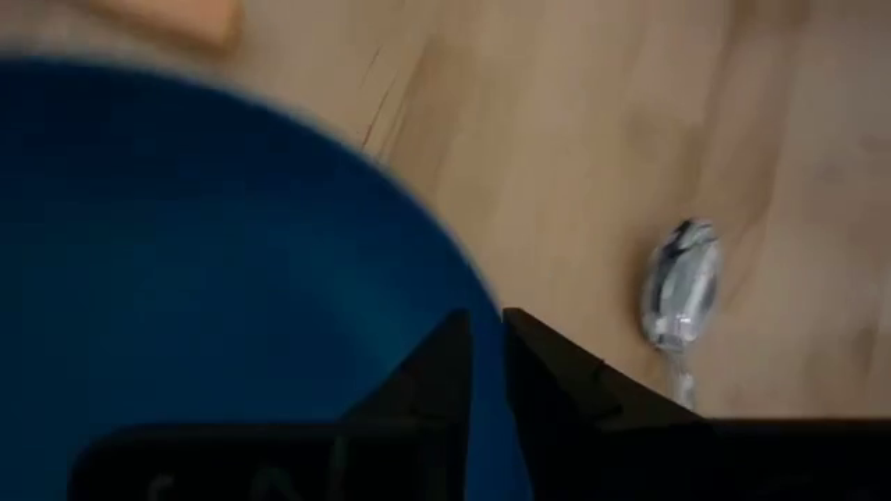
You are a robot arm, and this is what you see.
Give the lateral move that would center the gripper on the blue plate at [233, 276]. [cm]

left: 7.2

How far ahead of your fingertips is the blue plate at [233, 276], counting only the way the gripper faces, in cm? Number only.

2.2

